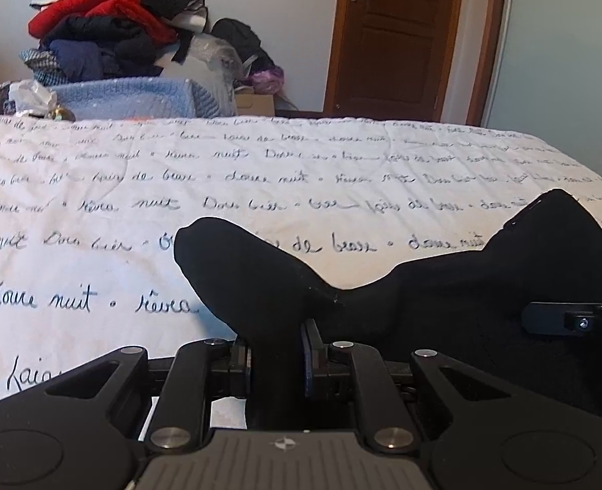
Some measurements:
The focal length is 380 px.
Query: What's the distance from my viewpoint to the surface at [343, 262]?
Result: The camera is 29.9 centimeters from the surface at [343, 262].
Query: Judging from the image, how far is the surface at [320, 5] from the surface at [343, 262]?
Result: 224.8 centimeters
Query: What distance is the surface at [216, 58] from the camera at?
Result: It's about 165.0 centimeters away.
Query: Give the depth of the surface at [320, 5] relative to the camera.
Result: 199.7 centimeters from the camera.
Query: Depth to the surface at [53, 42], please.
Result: 120.9 centimeters.
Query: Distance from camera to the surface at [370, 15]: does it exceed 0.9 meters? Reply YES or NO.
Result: YES
